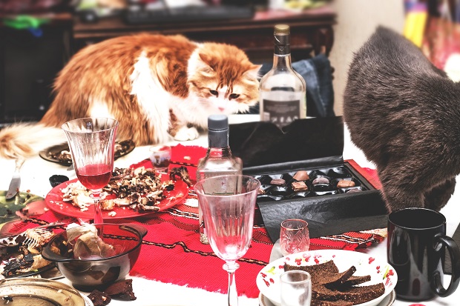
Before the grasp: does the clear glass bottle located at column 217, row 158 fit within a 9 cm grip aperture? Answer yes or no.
Yes
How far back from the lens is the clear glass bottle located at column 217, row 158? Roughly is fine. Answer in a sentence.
That's 149 cm.
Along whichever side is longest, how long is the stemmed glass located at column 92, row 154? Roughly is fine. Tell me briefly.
Around 16 cm, longest side.
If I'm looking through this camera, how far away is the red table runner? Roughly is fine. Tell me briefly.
Roughly 142 cm.
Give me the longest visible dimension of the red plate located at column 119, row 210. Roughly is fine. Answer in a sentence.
That's around 23 cm.
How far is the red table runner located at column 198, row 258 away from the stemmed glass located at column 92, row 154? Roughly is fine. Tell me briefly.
22 cm or so.
